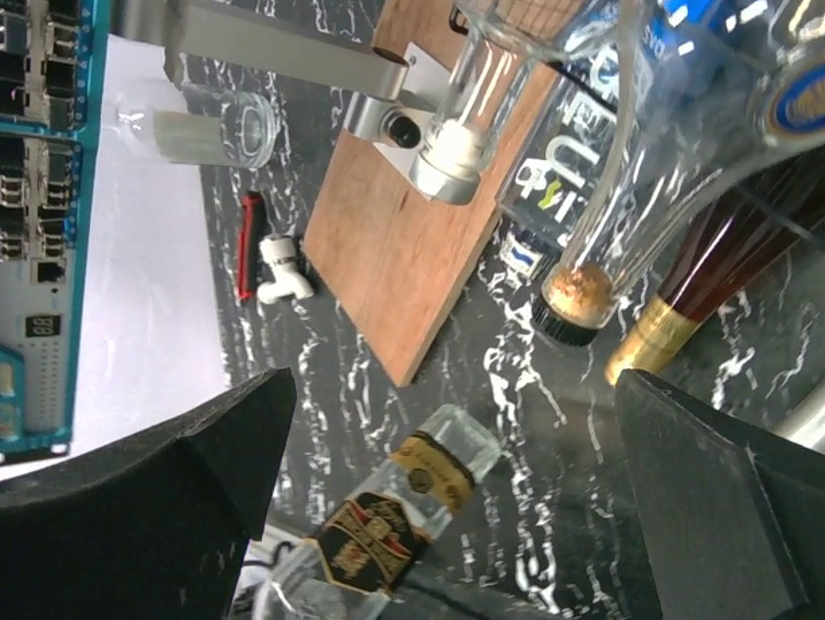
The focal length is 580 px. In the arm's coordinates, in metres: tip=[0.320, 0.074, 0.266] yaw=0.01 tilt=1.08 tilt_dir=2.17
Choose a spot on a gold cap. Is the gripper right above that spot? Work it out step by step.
Gold cap: at (663, 330)
Spot straight below the gripper: (778, 319)
Offset right in the picture ≈ -0.044 m
Offset up in the picture ≈ -0.006 m
Picture right, in the arm's axes = (cos(yaw), sin(yaw)) = (cos(0.01), sin(0.01)) = (1.000, 0.010)
Picture up, in the arm's axes = (-sin(yaw), cos(yaw)) = (-0.010, 1.000)
Move = offset right × picture right + offset up × picture up = -0.044 × (1.000, 0.010) + (-0.006) × (-0.010, 1.000) = (-0.044, -0.006) m
Target = tip + move = (0.320, 0.074) + (-0.044, -0.006) = (0.276, 0.068) m
Length of the move = √((-0.044)² + (-0.006)²) = 0.044 m
Lined up (within 0.02 m)? 0.044 ≥ 0.02, so no
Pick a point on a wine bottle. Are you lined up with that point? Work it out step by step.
Wine bottle: at (734, 244)
Spot straight below the gripper: (778, 319)
Offset right in the picture ≈ -0.005 m
Offset up in the picture ≈ 0.040 m
Picture right, in the arm's axes = (cos(yaw), sin(yaw)) = (cos(0.01), sin(0.01)) = (1.000, 0.010)
Picture up, in the arm's axes = (-sin(yaw), cos(yaw)) = (-0.010, 1.000)
Move = offset right × picture right + offset up × picture up = -0.005 × (1.000, 0.010) + 0.040 × (-0.010, 1.000) = (-0.005, 0.040) m
Target = tip + move = (0.320, 0.074) + (-0.005, 0.040) = (0.315, 0.114) m
Length of the move = √((-0.005)² + 0.040²) = 0.040 m
Lined up (within 0.02 m)? 0.040 ≥ 0.02, so no
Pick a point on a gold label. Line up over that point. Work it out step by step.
Gold label: at (441, 478)
Spot straight below the gripper: (778, 319)
Offset right in the picture ≈ -0.205 m
Offset up in the picture ≈ -0.125 m
Picture right, in the arm's axes = (cos(yaw), sin(yaw)) = (cos(0.01), sin(0.01)) = (1.000, 0.010)
Picture up, in the arm's axes = (-sin(yaw), cos(yaw)) = (-0.010, 1.000)
Move = offset right × picture right + offset up × picture up = -0.205 × (1.000, 0.010) + (-0.125) × (-0.010, 1.000) = (-0.204, -0.127) m
Target = tip + move = (0.320, 0.074) + (-0.204, -0.127) = (0.116, -0.053) m
Length of the move = √((-0.204)² + (-0.127)²) = 0.240 m
Lined up already (within 0.02 m)? 0.240 ≥ 0.02, so no
